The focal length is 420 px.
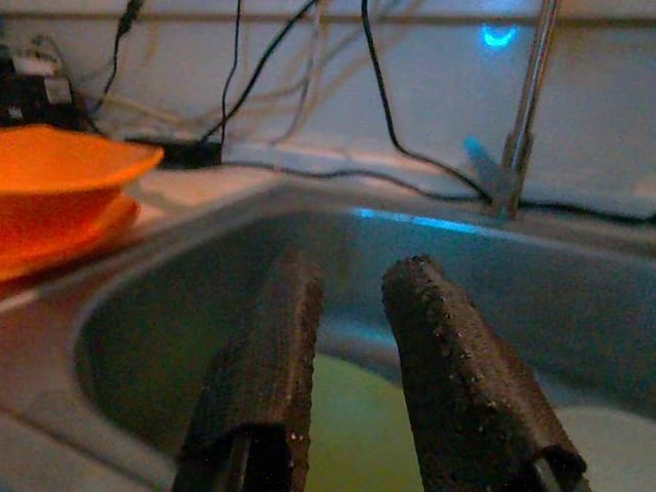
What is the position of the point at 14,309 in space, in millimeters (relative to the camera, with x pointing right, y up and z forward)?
(-178, -39, 234)

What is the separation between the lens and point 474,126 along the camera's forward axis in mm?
468

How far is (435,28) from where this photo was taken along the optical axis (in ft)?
1.48

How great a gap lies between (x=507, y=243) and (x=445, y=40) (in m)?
0.23

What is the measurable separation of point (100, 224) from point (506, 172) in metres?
0.37

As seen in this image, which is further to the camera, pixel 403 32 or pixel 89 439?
pixel 403 32

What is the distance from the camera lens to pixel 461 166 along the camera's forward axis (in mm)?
486

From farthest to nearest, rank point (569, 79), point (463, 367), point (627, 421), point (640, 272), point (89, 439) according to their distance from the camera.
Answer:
point (569, 79) → point (640, 272) → point (627, 421) → point (89, 439) → point (463, 367)

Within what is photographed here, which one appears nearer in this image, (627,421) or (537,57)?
(627,421)

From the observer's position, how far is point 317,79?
523mm

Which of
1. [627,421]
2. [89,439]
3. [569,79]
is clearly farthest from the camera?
[569,79]

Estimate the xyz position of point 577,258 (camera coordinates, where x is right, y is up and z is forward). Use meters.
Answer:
(0.241, -0.018, 0.393)

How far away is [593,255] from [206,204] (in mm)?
391

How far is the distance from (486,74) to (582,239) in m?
0.20

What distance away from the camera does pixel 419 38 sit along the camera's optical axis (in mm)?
460

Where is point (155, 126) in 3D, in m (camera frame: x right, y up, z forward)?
(-0.273, 0.180, 0.652)

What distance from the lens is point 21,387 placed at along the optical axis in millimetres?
180

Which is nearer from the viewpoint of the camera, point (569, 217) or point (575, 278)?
point (575, 278)

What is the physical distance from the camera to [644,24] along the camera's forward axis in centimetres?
39.3

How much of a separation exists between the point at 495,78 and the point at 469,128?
5.8 centimetres

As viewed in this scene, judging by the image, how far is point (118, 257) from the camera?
302 millimetres

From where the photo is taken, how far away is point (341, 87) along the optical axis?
0.52 m

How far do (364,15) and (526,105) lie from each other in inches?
7.41
